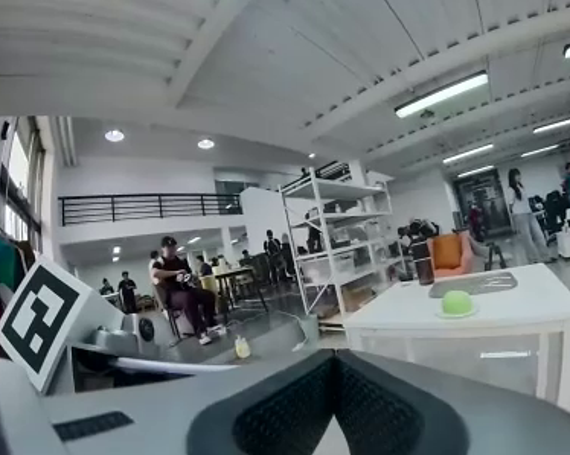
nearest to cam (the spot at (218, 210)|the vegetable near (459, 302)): the vegetable near (459, 302)
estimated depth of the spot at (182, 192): 8.10 m
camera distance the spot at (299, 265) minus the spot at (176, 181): -5.08 m
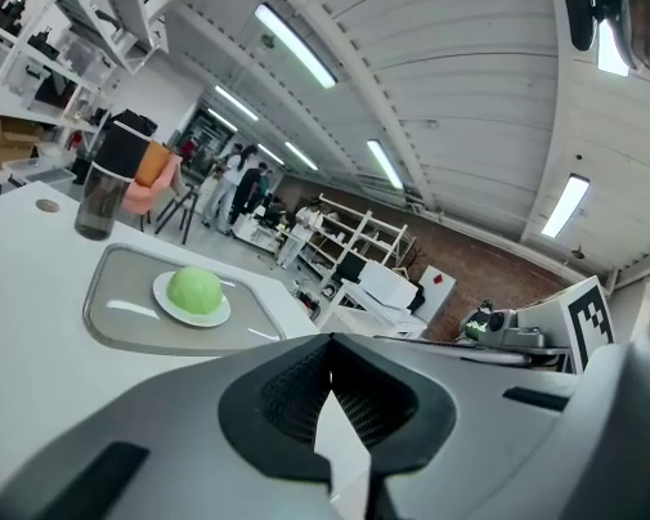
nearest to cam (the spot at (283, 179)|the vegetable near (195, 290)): the vegetable near (195, 290)
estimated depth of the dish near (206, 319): 0.32 m
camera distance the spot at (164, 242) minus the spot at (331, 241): -4.46 m
